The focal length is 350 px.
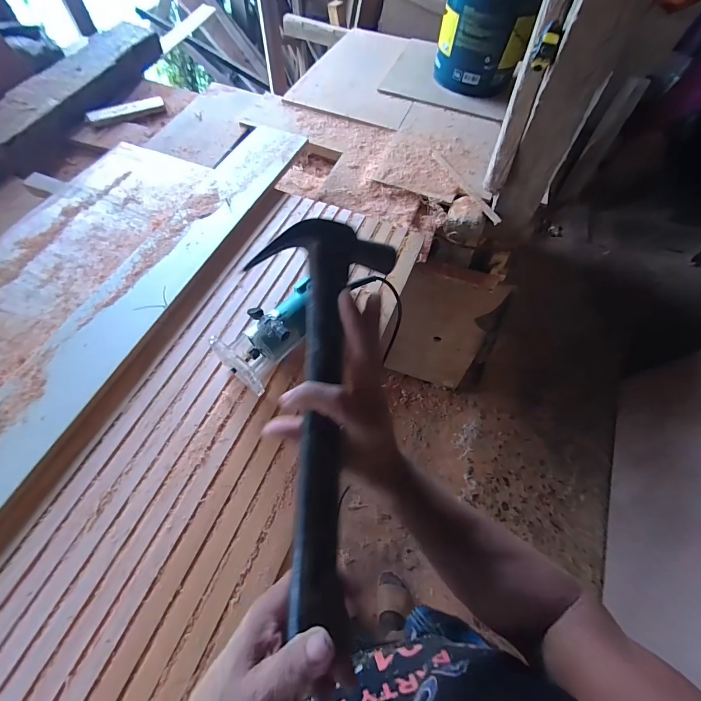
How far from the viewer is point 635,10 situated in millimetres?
512

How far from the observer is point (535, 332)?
167.3 centimetres

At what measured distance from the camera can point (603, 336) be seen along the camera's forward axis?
150.9 cm

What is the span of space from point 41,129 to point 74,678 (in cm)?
124.9

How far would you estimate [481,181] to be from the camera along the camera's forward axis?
0.90m

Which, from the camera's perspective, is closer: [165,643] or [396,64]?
[165,643]

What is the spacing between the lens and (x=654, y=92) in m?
1.55

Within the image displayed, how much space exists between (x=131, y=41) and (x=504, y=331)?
1.88m

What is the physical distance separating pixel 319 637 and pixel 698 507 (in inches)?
52.46

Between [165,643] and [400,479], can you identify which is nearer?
[400,479]

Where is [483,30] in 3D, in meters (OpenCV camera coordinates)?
(0.373, -0.905, 0.971)

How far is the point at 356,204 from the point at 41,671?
945 millimetres

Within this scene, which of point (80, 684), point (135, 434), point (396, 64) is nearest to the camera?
point (80, 684)

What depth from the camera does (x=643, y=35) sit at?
4.390 feet

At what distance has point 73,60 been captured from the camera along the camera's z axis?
1048 millimetres

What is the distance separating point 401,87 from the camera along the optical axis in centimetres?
108.5

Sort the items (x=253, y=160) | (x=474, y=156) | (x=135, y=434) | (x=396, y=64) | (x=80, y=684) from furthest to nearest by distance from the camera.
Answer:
(x=396, y=64)
(x=474, y=156)
(x=253, y=160)
(x=135, y=434)
(x=80, y=684)

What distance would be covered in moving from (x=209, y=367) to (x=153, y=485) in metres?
0.19

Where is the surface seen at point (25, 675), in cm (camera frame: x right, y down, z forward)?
(-36.2, 36.2, 38.4)

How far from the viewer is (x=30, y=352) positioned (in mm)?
564

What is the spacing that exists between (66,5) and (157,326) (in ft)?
5.00

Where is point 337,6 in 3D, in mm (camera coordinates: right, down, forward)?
(-53, -1331, 1323)

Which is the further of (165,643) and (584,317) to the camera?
(584,317)
